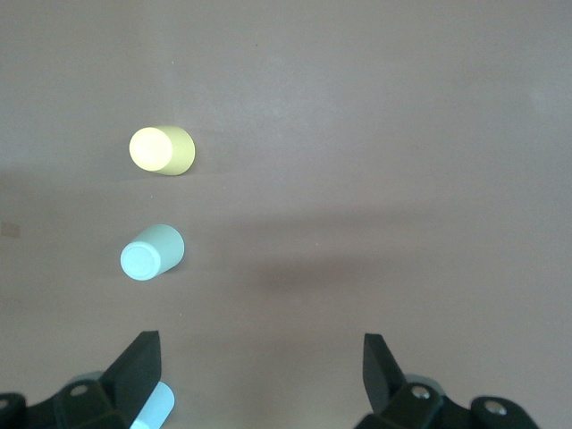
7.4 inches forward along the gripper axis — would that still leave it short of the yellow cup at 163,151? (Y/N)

Y

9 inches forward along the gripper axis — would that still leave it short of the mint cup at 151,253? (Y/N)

Y

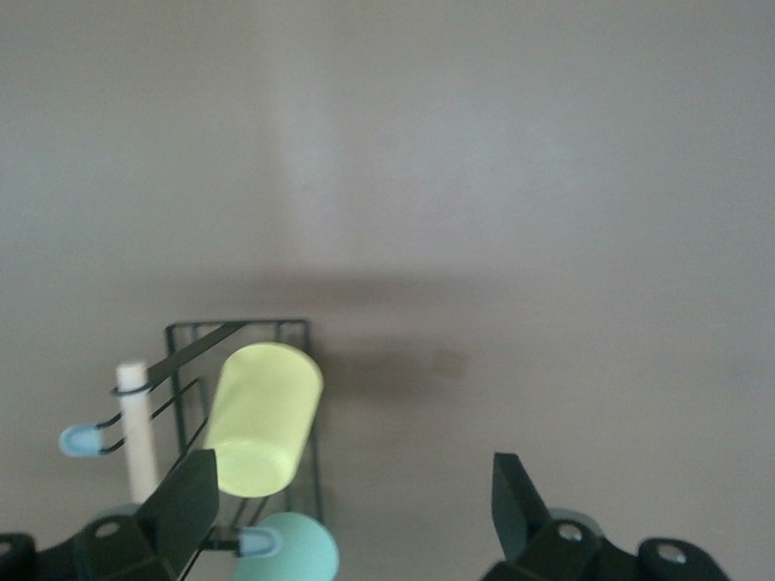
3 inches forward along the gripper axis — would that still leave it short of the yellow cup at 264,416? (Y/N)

Y

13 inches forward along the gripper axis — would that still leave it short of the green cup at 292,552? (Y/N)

N

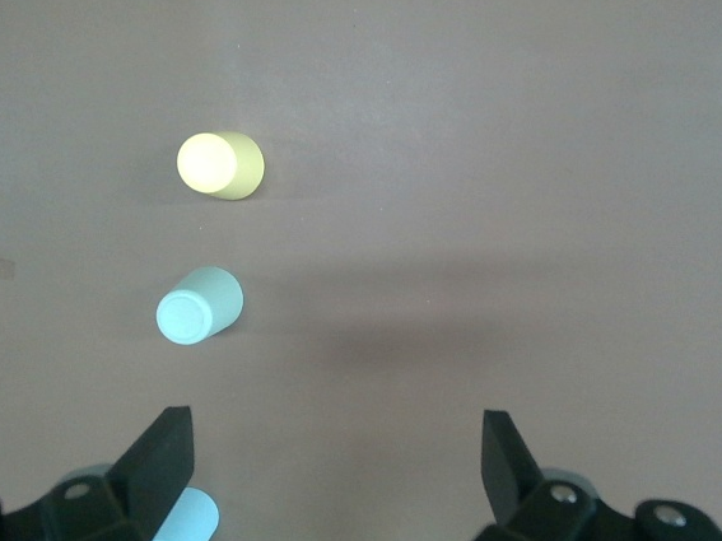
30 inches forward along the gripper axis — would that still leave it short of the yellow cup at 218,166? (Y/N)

N

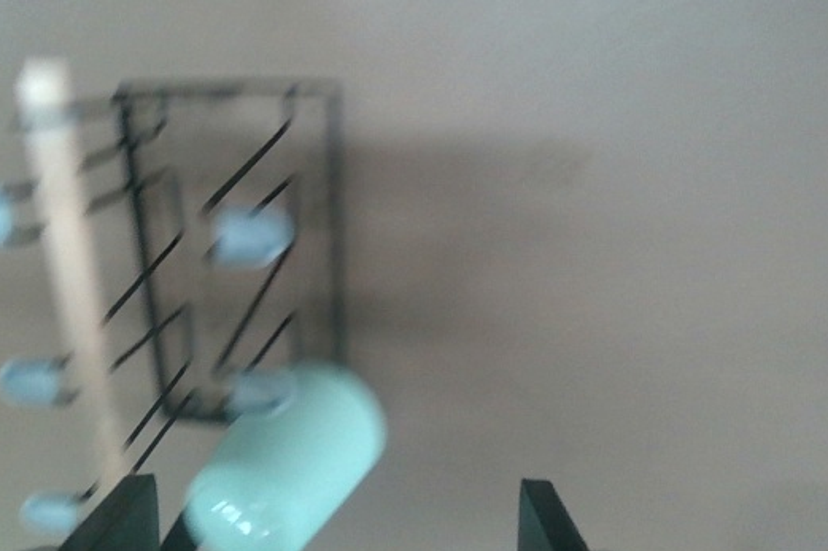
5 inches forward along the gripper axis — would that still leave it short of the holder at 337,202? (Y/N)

Y

